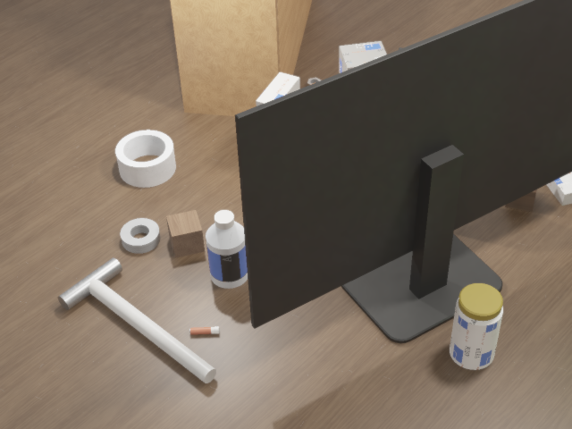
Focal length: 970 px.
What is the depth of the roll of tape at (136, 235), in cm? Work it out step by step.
Actual size ≈ 6.3 cm
Endpoints: (122, 239), (159, 231)
Size in pixels = √((159 − 122)² + (239 − 231)²) = 38 px
Distance = focal length × actual size ÷ size in pixels = 970 × 6.3 ÷ 38 = 160.8 cm
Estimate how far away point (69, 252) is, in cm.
161.7
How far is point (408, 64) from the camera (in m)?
1.209
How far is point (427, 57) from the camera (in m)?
1.221
